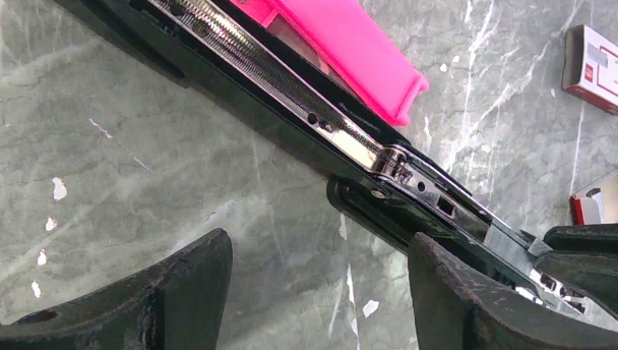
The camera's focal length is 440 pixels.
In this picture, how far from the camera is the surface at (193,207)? about 15.7 centimetres
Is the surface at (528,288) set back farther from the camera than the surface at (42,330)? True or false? true
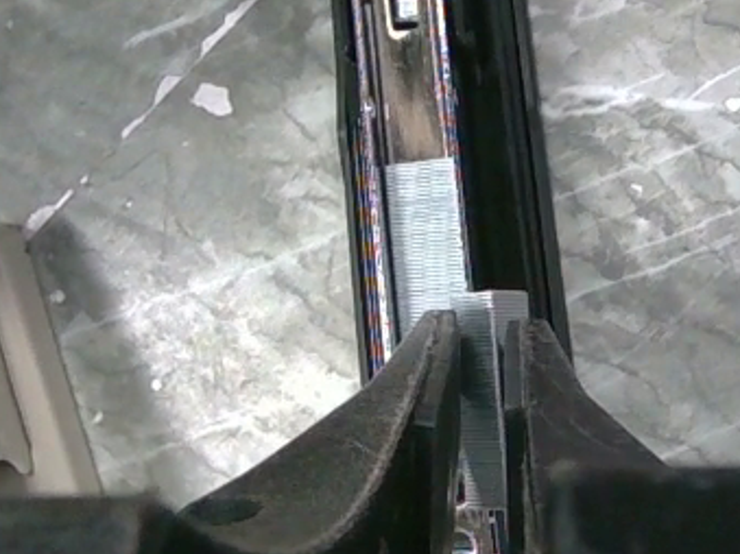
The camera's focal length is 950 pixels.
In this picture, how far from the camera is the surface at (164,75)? about 20.4 centimetres
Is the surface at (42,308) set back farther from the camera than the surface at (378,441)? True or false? true
